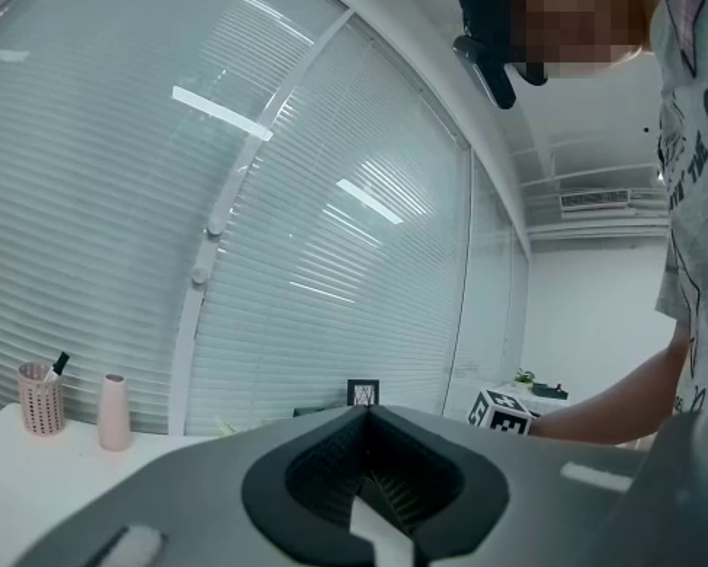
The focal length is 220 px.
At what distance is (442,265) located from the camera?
958 mm

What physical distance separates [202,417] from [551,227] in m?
3.774

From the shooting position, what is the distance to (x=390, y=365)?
0.728 m

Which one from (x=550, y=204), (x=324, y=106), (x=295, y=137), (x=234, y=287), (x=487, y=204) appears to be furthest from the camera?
(x=550, y=204)

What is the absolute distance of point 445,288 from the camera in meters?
0.971

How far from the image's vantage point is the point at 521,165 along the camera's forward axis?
2.240 m

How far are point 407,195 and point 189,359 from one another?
0.848 m

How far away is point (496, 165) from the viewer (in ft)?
5.327

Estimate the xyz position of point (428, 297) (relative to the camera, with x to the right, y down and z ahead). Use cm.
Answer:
(30.9, 5.6, 87.9)

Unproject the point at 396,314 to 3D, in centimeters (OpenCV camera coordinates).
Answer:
(14.8, 11.0, 75.1)

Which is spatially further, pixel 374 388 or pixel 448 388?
pixel 448 388

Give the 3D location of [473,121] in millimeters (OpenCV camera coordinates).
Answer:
(882, -1269, 1341)

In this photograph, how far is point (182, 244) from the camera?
0.373 meters

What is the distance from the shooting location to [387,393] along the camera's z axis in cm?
71.5

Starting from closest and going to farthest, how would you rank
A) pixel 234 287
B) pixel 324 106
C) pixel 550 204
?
1. pixel 234 287
2. pixel 324 106
3. pixel 550 204

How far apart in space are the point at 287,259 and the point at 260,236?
0.082 metres

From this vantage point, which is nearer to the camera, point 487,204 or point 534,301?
point 487,204

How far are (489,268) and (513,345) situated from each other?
1.231m

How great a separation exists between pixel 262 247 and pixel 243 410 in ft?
1.246

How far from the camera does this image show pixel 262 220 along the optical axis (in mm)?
484

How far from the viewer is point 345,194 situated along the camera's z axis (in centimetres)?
63.1

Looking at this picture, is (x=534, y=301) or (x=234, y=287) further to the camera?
(x=534, y=301)

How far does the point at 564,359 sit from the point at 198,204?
3.555 m
